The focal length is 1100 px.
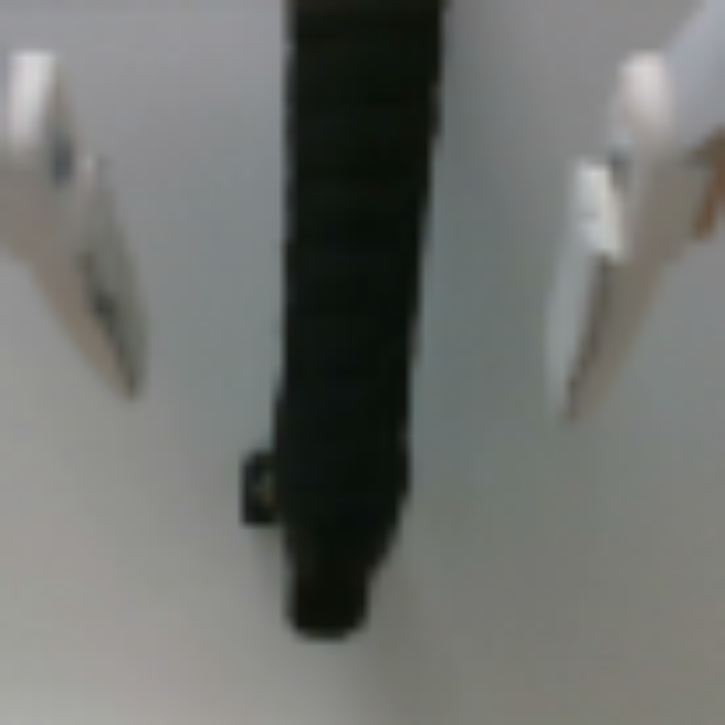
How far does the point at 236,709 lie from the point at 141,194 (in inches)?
7.12

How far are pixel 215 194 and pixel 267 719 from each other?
0.603ft

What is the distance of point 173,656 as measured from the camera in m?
0.383

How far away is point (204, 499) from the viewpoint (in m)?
0.366

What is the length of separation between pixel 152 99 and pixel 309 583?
0.154 metres

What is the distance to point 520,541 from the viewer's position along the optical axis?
0.369 meters

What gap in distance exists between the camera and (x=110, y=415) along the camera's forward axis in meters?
0.358

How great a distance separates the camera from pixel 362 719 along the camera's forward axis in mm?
388

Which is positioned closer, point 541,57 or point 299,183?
point 299,183

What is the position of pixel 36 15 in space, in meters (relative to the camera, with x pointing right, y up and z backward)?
(-0.094, 0.101, -0.325)

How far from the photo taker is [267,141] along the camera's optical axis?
13.12 inches

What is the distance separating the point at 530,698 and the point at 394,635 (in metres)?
0.053

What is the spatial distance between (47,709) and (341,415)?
0.205m

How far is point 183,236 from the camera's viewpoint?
34.1 centimetres

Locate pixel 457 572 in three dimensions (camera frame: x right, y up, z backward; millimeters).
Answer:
(32, -71, -372)

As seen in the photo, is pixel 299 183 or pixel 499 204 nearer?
pixel 299 183

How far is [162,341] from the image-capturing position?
351 mm

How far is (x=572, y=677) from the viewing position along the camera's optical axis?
0.383m

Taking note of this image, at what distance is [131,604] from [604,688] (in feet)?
0.541

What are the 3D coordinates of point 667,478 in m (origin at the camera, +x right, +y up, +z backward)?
(0.100, -0.038, -0.361)
